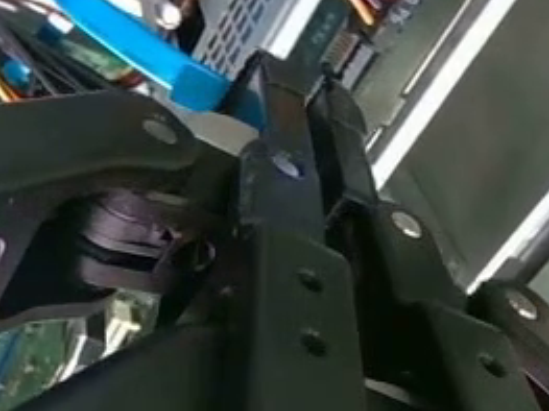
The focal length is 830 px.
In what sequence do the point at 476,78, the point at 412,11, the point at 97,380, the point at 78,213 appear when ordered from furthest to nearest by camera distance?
the point at 476,78 > the point at 412,11 > the point at 78,213 > the point at 97,380

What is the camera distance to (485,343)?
0.10 m

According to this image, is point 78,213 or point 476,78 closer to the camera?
point 78,213

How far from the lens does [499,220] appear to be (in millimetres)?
237

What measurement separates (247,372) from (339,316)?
0.66 inches

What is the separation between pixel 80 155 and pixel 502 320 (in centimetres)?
6.4

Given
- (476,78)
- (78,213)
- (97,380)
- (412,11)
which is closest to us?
(97,380)

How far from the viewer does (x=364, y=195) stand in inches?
5.38

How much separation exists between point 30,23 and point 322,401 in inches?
8.83

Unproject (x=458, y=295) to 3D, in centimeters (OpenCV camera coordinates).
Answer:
(2.7, 1.3, 12.2)

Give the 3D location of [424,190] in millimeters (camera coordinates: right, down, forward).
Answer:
(53, -5, 296)

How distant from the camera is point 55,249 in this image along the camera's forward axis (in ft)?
0.36

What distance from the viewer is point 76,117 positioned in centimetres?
10.6

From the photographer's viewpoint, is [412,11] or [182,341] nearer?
[182,341]

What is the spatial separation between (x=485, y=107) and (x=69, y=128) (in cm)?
19.6

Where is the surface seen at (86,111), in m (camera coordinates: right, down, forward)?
(-0.025, -0.012, 0.108)

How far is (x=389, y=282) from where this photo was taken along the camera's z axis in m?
0.12

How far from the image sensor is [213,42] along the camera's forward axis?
0.779 feet

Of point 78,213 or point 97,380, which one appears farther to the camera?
point 78,213

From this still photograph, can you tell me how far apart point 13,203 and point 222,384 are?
31 mm

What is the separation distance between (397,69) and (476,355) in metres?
0.11

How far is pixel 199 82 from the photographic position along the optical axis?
157 millimetres

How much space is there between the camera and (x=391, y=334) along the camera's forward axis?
0.11 metres
